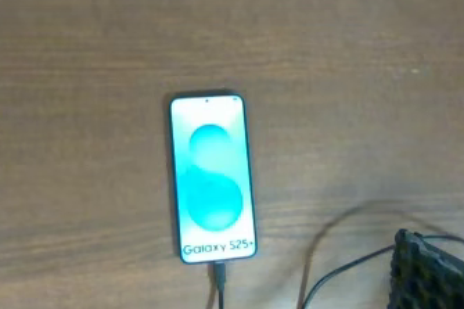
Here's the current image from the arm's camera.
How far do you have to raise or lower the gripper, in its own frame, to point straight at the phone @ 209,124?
down: 13.9 centimetres

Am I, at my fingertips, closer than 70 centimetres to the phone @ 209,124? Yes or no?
yes

